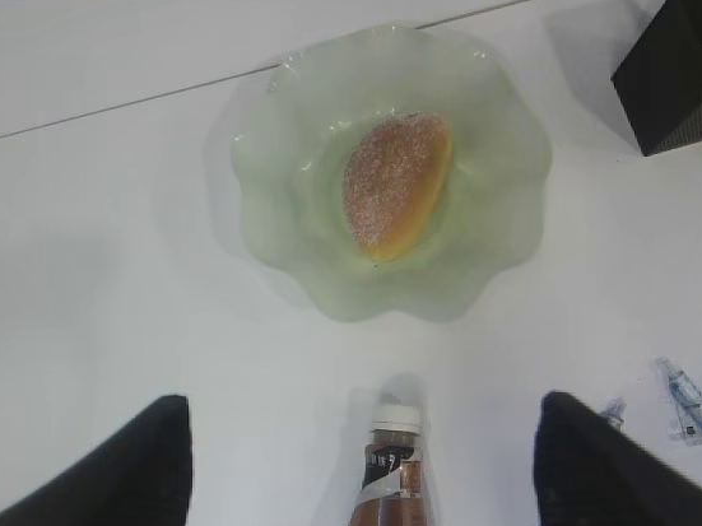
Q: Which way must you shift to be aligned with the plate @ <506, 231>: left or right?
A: right
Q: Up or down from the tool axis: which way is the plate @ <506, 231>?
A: down
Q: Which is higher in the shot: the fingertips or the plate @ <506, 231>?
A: the plate @ <506, 231>
